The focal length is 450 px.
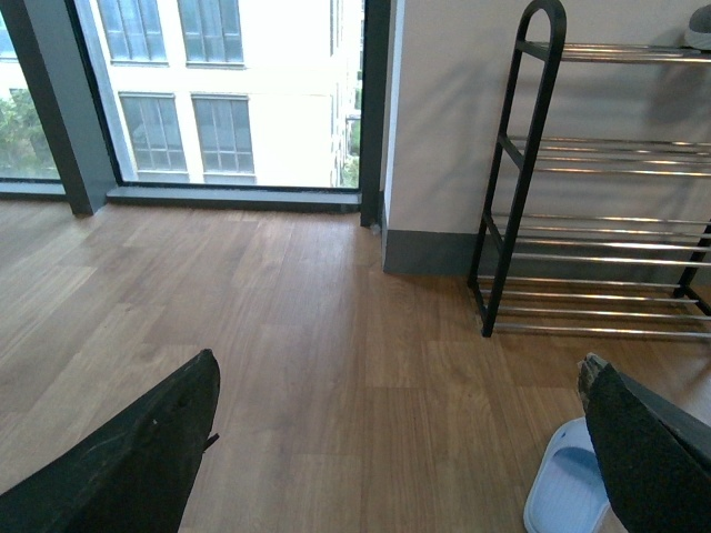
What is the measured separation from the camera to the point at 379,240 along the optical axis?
1.229m

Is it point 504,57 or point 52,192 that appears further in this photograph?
point 52,192

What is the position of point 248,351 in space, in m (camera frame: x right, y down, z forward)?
(-0.201, 0.148, 0.836)

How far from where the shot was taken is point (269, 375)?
0.784 m

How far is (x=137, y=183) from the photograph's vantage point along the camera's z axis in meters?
1.513

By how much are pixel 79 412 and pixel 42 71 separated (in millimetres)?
949

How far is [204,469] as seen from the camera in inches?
24.99

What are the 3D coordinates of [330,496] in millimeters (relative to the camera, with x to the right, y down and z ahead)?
(-34, 307, 605)

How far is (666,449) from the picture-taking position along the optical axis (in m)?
0.073

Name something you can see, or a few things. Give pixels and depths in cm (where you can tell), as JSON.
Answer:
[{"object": "white wall", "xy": [446, 122], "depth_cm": 84.6}, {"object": "tall window", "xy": [222, 89]}]

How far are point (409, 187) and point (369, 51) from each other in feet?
1.266

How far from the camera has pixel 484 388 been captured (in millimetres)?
765

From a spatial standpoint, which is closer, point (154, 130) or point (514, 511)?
point (514, 511)

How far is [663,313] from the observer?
3.102 feet

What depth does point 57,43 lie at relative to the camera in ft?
3.829

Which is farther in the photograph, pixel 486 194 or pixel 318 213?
pixel 318 213

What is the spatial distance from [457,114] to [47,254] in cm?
107.7
